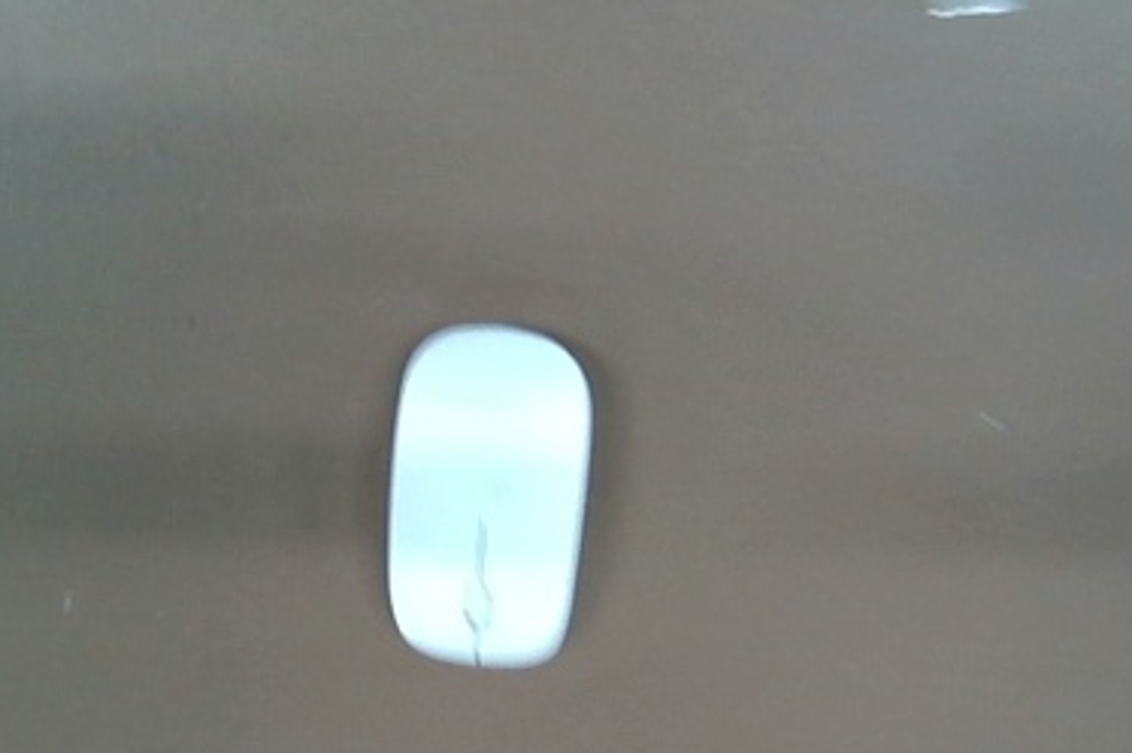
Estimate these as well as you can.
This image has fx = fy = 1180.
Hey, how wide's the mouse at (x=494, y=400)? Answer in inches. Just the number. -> 2.4
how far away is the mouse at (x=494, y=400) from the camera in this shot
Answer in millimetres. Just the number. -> 359
